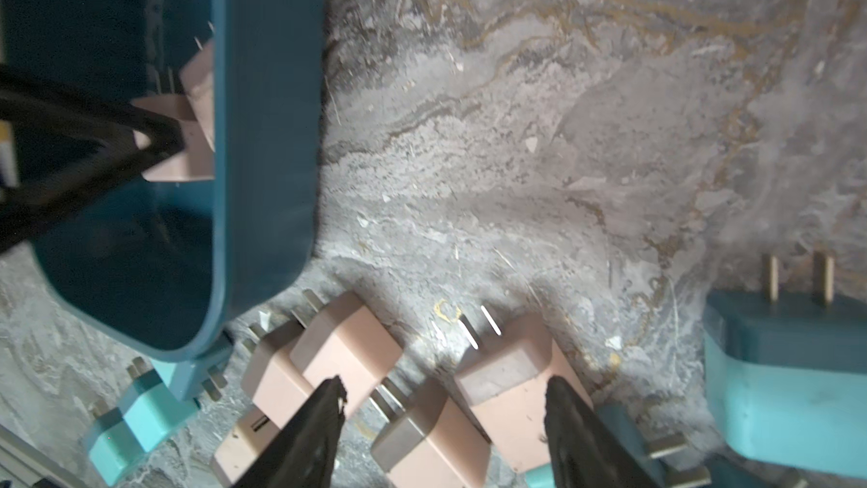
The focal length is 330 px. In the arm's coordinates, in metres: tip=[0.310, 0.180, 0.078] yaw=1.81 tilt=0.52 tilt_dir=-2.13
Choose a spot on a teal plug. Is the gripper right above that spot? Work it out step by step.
Teal plug: pixel (810, 361)
Spot straight below the gripper: (501, 315)
Gap right in the picture ≈ 0.097 m
Gap up in the picture ≈ 0.011 m, after correcting for the viewing angle (in raw pixels, the point is below the landing spot)
Picture right, in the arm's axes = (cos(yaw), sin(yaw)) = (cos(1.81), sin(1.81)) = (-0.237, 0.972)
Picture up, in the arm's axes = (-sin(yaw), cos(yaw)) = (-0.972, -0.237)
Move = gap right × picture right + gap up × picture up = 0.097 × (-0.237, 0.972) + 0.011 × (-0.972, -0.237) = (-0.034, 0.092) m
Target = tip + move = (0.310, 0.180) + (-0.034, 0.092) = (0.276, 0.272) m
Distance to move = √((-0.034)² + 0.092²) = 0.098 m
Lined up (within 0.02 m)? 0.098 ≥ 0.02, so no
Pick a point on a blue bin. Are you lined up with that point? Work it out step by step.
Blue bin: pixel (169, 256)
Spot straight below the gripper: (501, 315)
Gap right in the picture ≈ -0.218 m
Gap up in the picture ≈ 0.011 m
Picture right, in the arm's axes = (cos(yaw), sin(yaw)) = (cos(1.81), sin(1.81)) = (-0.237, 0.972)
Picture up, in the arm's axes = (-sin(yaw), cos(yaw)) = (-0.972, -0.237)
Move = gap right × picture right + gap up × picture up = -0.218 × (-0.237, 0.972) + 0.011 × (-0.972, -0.237) = (0.041, -0.215) m
Target = tip + move = (0.310, 0.180) + (0.041, -0.215) = (0.351, -0.035) m
Distance to move = √(0.041² + (-0.215)²) = 0.219 m
Lined up (within 0.02 m)? 0.219 ≥ 0.02, so no
